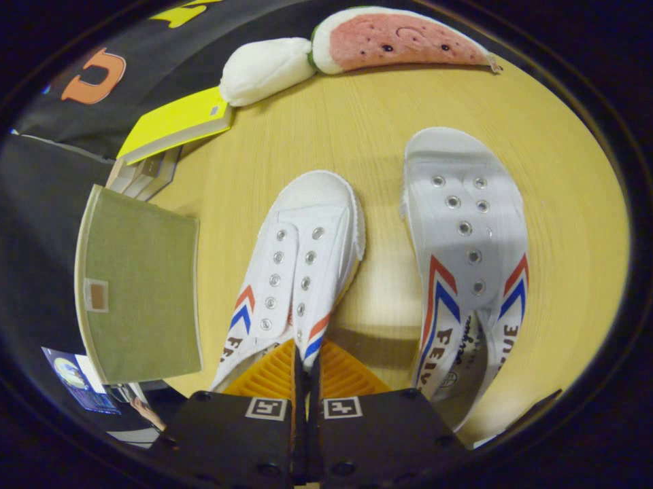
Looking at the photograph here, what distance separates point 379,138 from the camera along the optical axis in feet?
0.64

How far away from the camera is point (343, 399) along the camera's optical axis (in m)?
0.06

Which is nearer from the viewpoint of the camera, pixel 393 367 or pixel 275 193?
pixel 393 367

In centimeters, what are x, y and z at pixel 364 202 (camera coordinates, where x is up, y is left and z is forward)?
(4.2, -3.3, 18.6)

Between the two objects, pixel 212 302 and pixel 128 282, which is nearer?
pixel 128 282

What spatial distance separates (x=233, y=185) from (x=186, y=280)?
0.516 feet

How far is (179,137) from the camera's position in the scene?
0.910 ft

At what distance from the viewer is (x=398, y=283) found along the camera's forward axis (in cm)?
15.9

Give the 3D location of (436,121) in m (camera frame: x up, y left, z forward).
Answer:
(0.147, -0.118, 0.171)

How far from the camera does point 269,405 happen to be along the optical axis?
5.6cm

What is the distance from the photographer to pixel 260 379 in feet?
0.28

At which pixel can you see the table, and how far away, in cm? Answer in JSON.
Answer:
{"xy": [370, 122], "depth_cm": 20.1}

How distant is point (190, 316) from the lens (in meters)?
0.23

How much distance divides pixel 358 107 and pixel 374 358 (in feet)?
0.97

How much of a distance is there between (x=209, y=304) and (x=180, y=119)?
0.38 m

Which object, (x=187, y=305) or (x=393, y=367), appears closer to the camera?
(x=393, y=367)

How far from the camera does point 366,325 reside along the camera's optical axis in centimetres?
15.9

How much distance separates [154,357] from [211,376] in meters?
0.08
